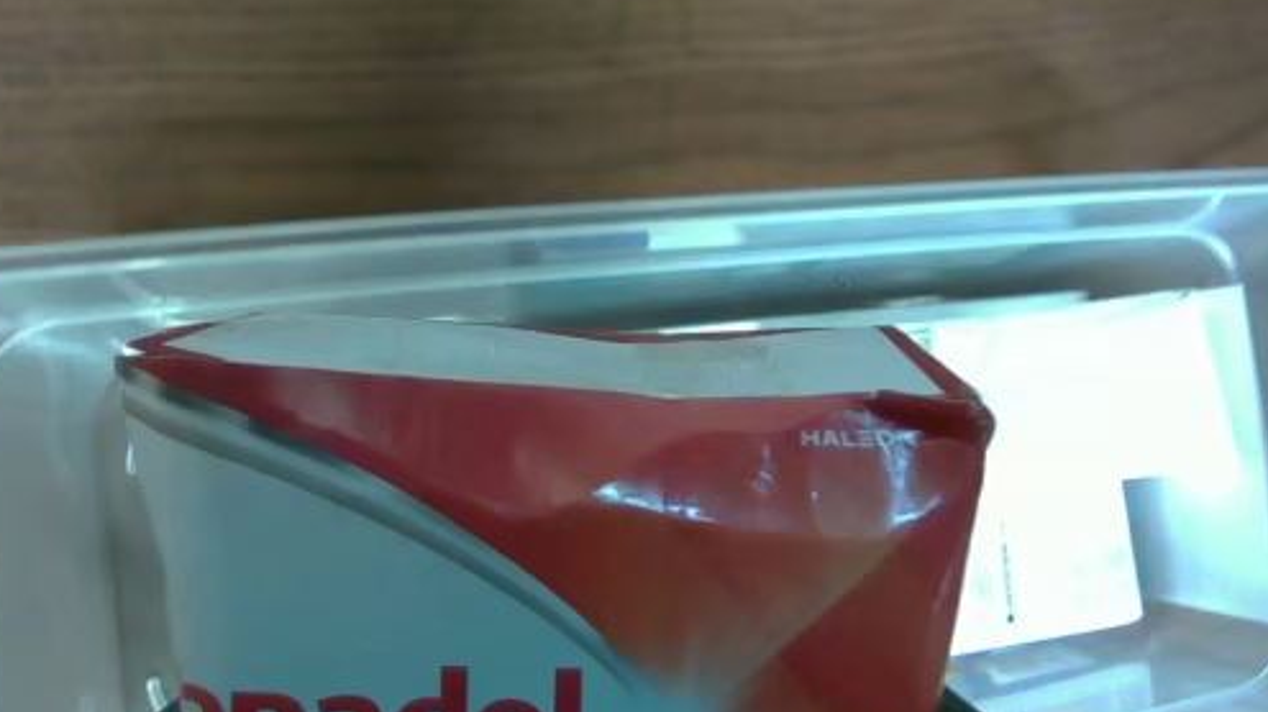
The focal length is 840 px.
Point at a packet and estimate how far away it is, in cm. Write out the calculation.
Position in the image: (567, 557)
Opposite edges: (167, 577), (959, 577)
Size in pixels = 959 - 167 = 792 px
Physical size ~ 6.1 cm
Distance = focal length * physical size / size in pixels = 840 * 6.1 / 792 = 6.5 cm
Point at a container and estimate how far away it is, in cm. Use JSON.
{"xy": [1136, 300], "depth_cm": 21.4}
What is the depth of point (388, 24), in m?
0.244
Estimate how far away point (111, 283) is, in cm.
13.8
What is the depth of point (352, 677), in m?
0.061
